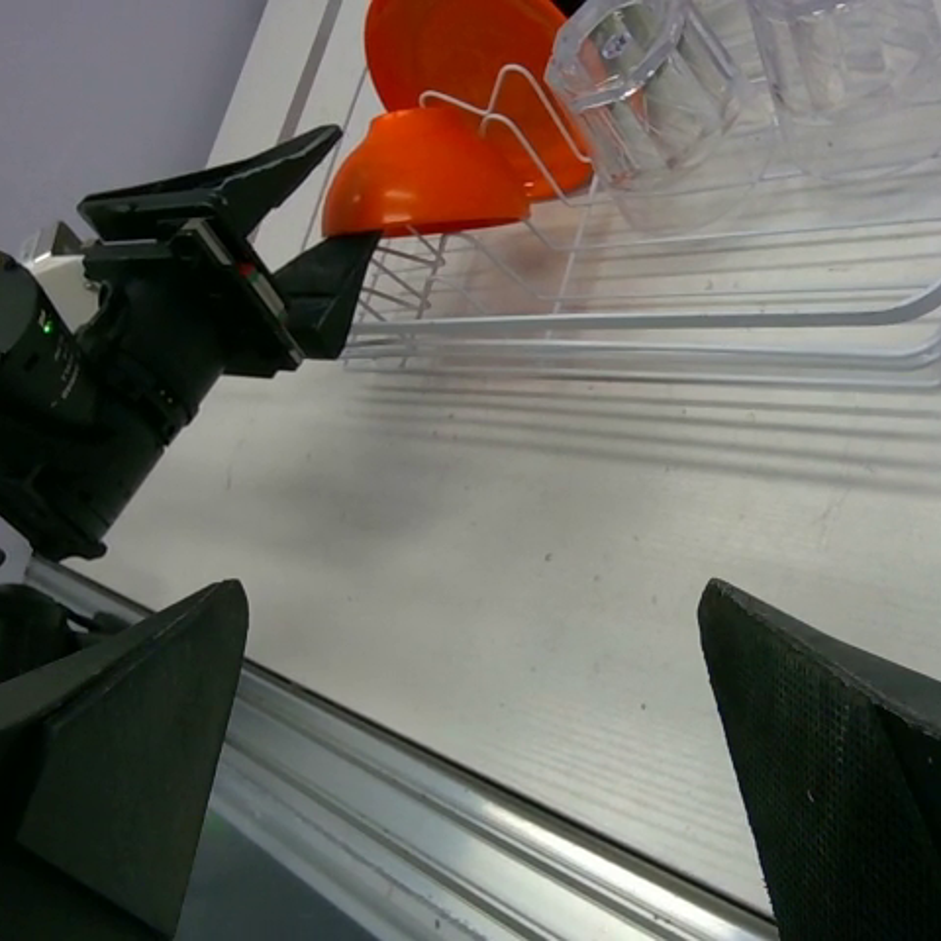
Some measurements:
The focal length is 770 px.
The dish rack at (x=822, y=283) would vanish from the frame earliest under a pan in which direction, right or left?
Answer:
Left
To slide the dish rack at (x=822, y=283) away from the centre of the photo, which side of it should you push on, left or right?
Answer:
Left
